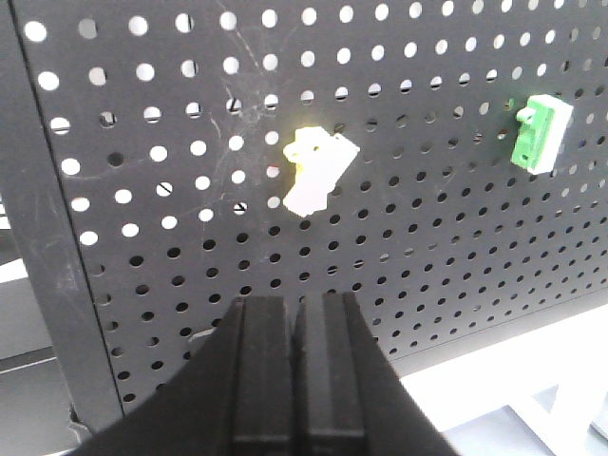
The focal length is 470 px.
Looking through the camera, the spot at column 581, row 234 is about 32.3 cm away.
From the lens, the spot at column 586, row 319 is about 38.1 cm away.
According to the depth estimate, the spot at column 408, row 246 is 26.4 cm from the camera.
